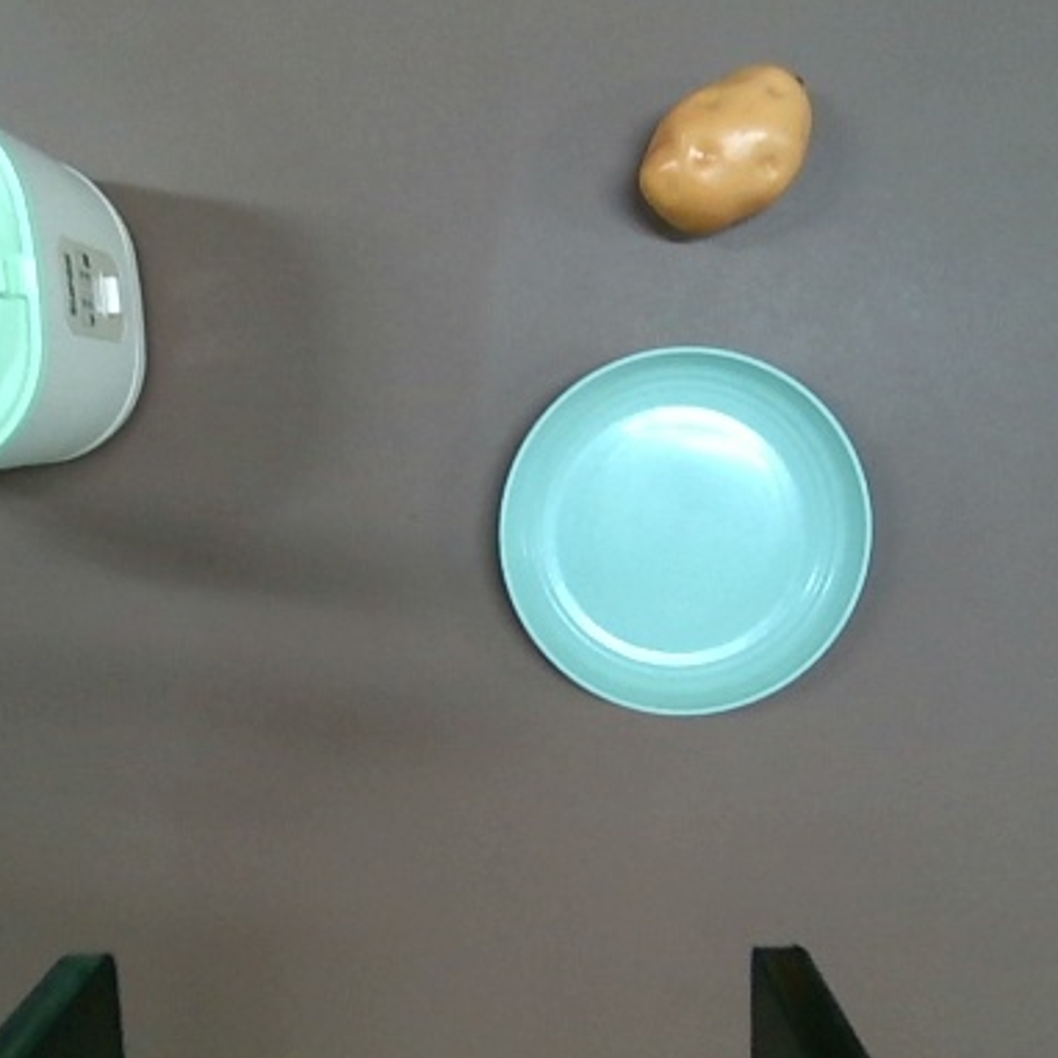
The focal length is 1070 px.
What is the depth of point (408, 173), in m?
0.58
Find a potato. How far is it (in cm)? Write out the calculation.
Position in the image: (727, 153)
Edges: (643, 194), (809, 111)
Apparent size = √((809 - 643)² + (194 - 111)²) = 186 px
True size ≈ 8.9 cm
Distance from the camera = focal length × true size / apparent size = 1070 × 8.9 / 186 = 51.2 cm
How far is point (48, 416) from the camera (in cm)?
47.4
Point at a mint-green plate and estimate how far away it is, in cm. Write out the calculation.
Position in the image: (688, 499)
Edges: (499, 530), (871, 530)
Apparent size = 871 - 499 = 372 px
True size ≈ 19.8 cm
Distance from the camera = focal length × true size / apparent size = 1070 × 19.8 / 372 = 57.0 cm
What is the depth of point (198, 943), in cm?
63.9
